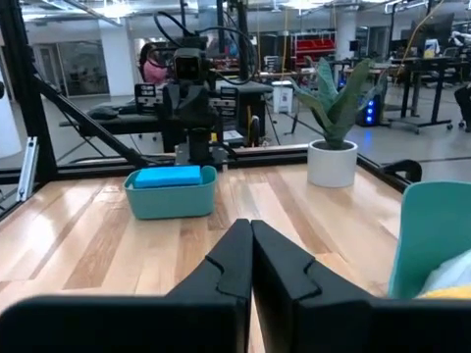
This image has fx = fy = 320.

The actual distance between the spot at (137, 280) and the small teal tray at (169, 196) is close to 160 mm.
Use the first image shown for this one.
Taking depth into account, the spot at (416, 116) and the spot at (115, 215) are 5438 mm apart.
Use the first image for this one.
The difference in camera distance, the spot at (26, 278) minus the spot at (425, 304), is 353 mm.
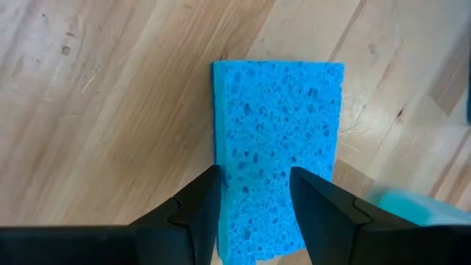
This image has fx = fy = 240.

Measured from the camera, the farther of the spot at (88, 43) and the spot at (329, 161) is the spot at (329, 161).
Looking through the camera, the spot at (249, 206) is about 111 mm away.
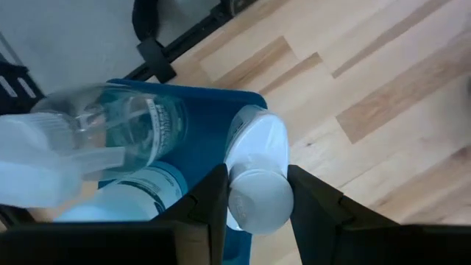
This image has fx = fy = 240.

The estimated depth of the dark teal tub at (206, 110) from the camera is 327 mm.
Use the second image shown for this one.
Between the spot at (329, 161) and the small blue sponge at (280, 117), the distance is 37 mm.
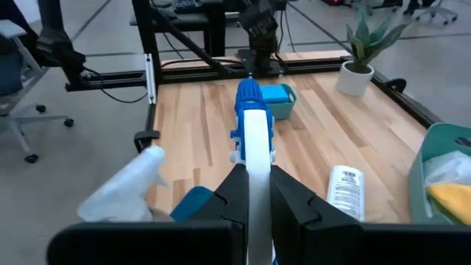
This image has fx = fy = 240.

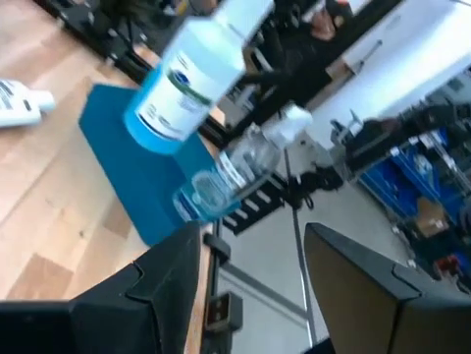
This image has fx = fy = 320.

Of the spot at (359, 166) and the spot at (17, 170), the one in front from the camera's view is the spot at (17, 170).
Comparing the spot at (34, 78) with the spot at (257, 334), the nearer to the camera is the spot at (34, 78).
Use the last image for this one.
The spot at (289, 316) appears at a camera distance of 1999 mm.
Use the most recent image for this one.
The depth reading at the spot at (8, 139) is 384 mm.
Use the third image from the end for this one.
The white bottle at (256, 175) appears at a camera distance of 90 mm.
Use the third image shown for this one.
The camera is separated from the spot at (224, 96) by 275 mm.
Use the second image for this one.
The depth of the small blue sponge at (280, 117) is 104 mm.
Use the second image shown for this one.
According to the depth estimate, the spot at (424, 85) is 165 mm from the camera.
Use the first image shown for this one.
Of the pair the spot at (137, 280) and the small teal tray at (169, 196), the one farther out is the small teal tray at (169, 196).
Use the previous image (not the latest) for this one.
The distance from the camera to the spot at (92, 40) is 3289 mm.
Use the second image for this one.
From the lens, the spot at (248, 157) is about 106 mm away.
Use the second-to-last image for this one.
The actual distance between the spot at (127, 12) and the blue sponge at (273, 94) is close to 4575 mm.
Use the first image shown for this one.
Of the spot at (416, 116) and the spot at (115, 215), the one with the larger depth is the spot at (416, 116).
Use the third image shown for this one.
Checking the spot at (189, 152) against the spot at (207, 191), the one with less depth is the spot at (207, 191).
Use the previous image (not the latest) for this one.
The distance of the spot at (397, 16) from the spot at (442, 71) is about 2026 mm.
